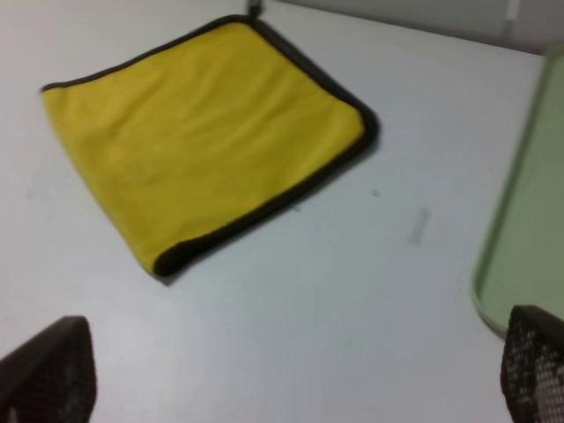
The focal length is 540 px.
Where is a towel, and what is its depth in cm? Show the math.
Position in the image: (204, 132)
Endpoints: (90, 191), (310, 60)
Apparent size = sqrt((310 - 90)**2 + (191 - 60)**2) = 256 px
Actual size ~ 25.5 cm
Distance = focal length * actual size / apparent size = 540 * 25.5 / 256 = 53.8 cm
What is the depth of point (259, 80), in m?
0.554
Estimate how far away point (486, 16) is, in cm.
54.2
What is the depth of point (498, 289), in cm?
40.5
